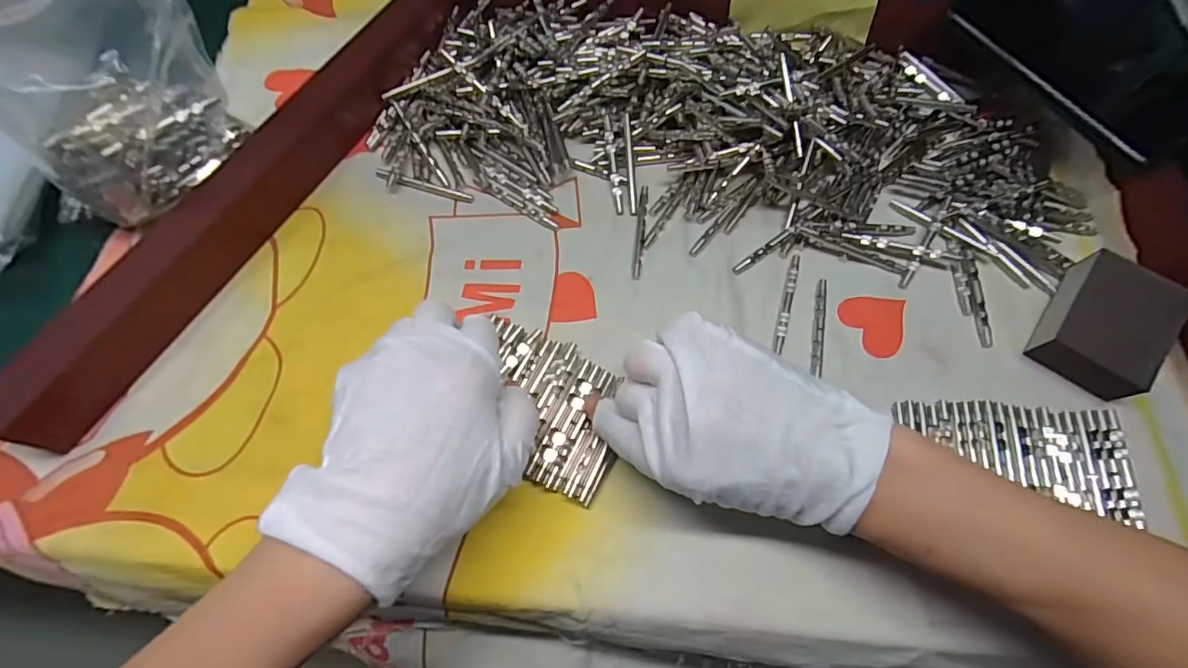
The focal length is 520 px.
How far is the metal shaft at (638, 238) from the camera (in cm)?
32.7
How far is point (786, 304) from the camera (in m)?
0.306
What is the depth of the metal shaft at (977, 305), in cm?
30.8
